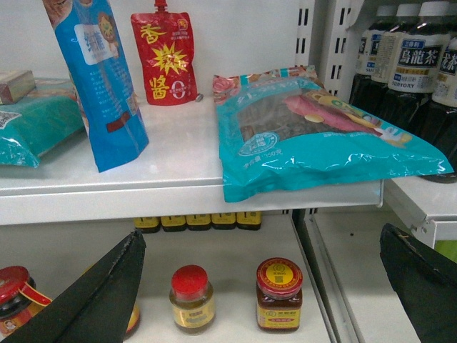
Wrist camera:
Which one is more distant from the lens: the teal noodle bag at (290, 137) or the red pouch at (164, 36)?

red pouch

Is the cap at (189, 280)'s width bigger than 3 centimeters? Return a boolean.

True

What's the depth to the cap at (189, 280)? (in cm) No need to be exact. Number only.

43

How far are the teal snack bag at (83, 23) and the cap at (189, 280) from each other? (in cm) No need to be exact. Number only.

35

